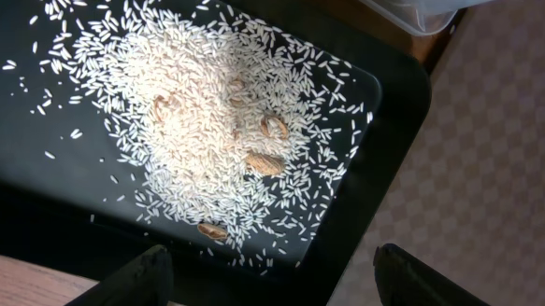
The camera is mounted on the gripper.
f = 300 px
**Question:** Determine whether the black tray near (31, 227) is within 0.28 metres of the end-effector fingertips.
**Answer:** Yes

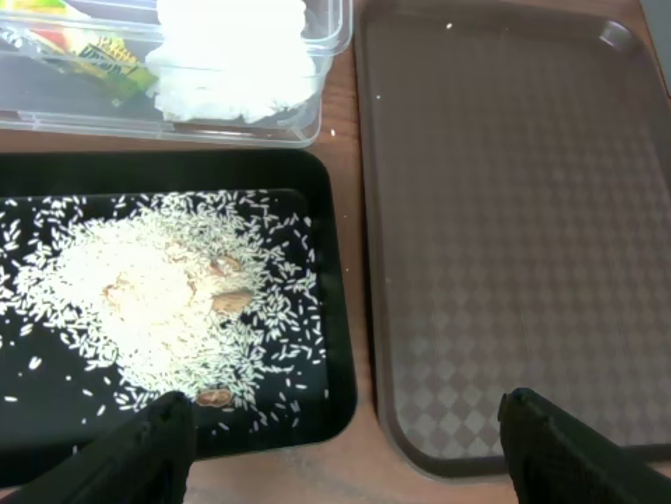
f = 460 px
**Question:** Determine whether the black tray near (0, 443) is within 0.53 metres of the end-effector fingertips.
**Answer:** Yes

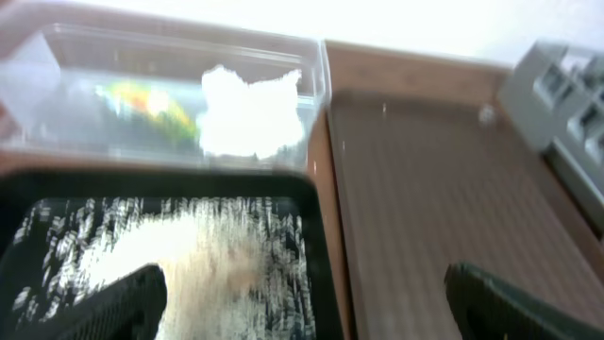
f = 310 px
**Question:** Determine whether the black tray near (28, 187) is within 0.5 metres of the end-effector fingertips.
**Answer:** Yes

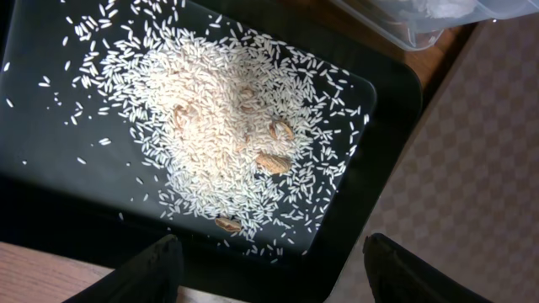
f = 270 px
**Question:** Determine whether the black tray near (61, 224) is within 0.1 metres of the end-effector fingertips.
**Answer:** No

